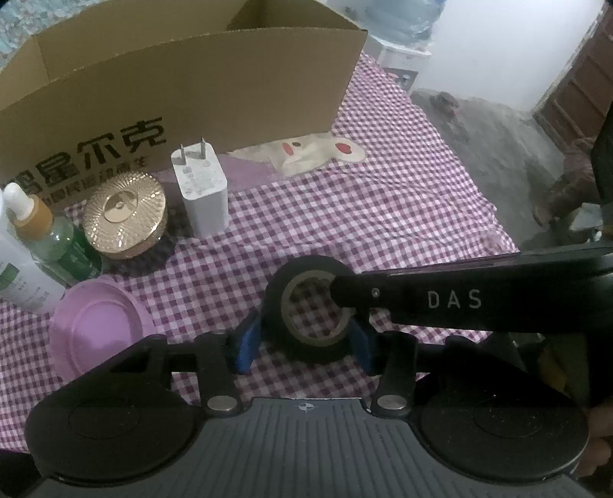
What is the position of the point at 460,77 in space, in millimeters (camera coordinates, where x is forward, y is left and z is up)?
(1265, -888, 1012)

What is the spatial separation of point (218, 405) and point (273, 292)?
0.332ft

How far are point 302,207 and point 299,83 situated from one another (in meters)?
0.096

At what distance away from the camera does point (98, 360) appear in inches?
5.22

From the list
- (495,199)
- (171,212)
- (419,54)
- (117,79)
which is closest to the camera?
(117,79)

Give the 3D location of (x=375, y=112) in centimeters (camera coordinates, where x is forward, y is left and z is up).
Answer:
(29.6, -7.8, 16.1)

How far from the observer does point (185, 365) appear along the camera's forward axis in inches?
3.44

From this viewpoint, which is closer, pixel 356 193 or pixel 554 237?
pixel 356 193

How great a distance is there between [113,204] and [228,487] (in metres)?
0.156

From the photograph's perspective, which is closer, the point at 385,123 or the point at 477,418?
the point at 477,418

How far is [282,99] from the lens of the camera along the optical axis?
0.197m

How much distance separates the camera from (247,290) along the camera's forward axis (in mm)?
177

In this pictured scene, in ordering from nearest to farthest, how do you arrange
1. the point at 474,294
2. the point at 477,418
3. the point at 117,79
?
1. the point at 477,418
2. the point at 474,294
3. the point at 117,79

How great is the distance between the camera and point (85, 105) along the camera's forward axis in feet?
0.379

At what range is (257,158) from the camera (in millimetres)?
225

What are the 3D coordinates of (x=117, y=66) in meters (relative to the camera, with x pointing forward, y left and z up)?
(0.108, 0.106, 0.103)

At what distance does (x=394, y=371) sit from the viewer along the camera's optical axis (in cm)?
7.7

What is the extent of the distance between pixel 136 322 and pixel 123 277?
35mm

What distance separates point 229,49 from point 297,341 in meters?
0.176

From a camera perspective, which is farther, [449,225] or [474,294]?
[449,225]

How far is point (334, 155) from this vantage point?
0.802ft

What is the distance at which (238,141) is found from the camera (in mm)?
219

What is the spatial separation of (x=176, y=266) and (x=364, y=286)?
120 millimetres
